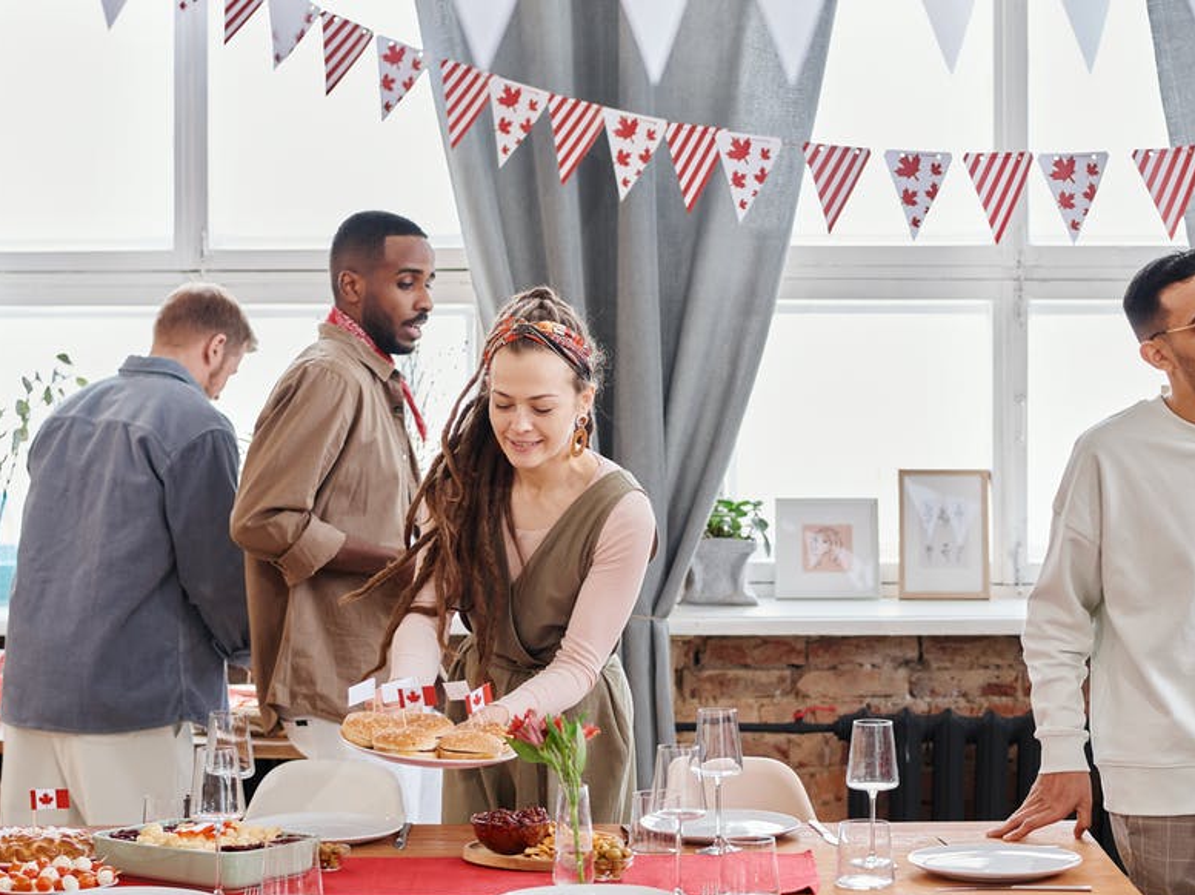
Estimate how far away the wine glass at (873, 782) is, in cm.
241.2
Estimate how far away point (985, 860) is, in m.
2.496
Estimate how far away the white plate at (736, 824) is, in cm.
270.9
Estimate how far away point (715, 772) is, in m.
2.445
